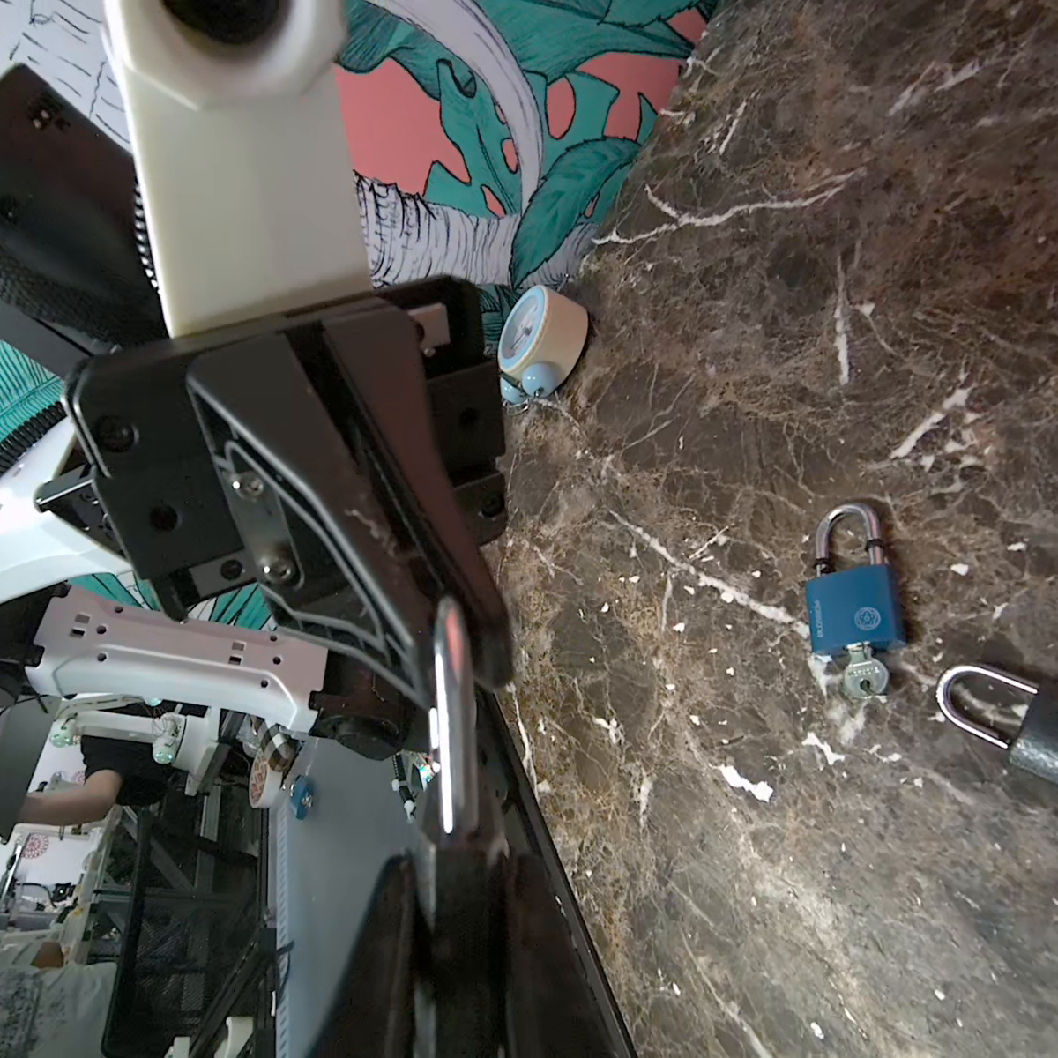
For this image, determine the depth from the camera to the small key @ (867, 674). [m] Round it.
0.27

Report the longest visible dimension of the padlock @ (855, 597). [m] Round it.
0.07

